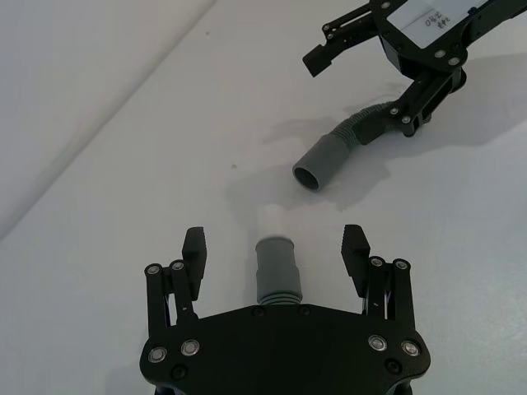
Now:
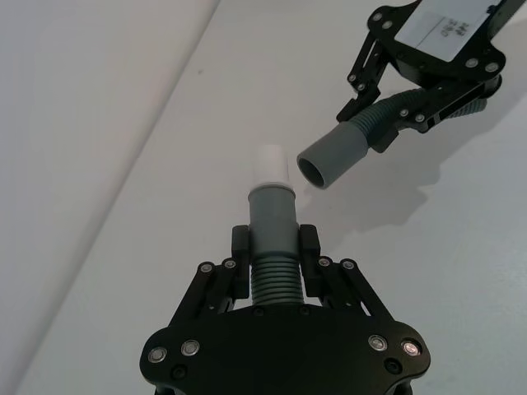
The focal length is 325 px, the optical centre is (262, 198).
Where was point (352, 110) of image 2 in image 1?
moved
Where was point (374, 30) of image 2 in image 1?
moved
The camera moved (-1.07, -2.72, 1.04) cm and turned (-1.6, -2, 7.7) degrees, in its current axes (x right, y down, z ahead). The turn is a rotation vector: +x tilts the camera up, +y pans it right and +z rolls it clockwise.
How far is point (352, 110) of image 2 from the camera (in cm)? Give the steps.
In image 1: it moved, so can't triangulate
Estimated depth ≈ 19.4 cm
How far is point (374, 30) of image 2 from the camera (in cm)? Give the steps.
In image 1: it moved, so can't triangulate
Estimated depth ≈ 18.2 cm
